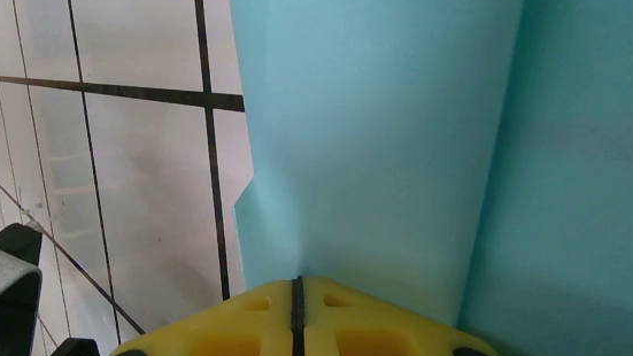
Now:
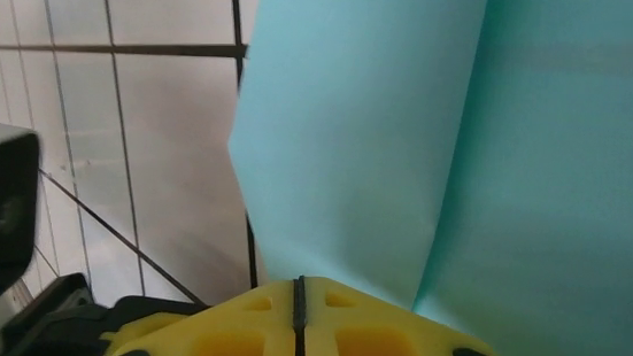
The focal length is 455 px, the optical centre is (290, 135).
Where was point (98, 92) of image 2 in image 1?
[69, 130]
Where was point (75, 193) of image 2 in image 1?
[51, 232]
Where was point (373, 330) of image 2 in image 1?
on the gripper
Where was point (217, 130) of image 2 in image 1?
[188, 184]
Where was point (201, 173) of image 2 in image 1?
[173, 229]
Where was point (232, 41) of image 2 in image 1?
[201, 89]
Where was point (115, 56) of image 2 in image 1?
[85, 95]
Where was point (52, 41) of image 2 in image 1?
[25, 74]
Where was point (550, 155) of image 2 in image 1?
[576, 259]
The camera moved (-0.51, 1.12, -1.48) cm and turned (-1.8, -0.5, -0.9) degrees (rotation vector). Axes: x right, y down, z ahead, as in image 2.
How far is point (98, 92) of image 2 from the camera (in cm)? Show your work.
In image 1: (69, 130)
Lens distortion: small
Without the rotation = (69, 130) rotated by (1.8, 0.5, 0.9) degrees = (74, 112)
Shift in x = 74 − 98 = -24 px
Pixels from centre = 74 − 290 = -216 px
Depth = (focal length × move right − pixels from centre × move ahead) ÷ shift = (455 × (-0.51) − (-216) × (-1.48)) ÷ (-24) = (-232.05 − 319.68) ÷ (-24) = -551.73 ÷ (-24) = 23.0 cm
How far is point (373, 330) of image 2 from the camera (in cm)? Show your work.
In image 1: it moves with the camera, so can't triangulate
Depth ≈ 7.0 cm
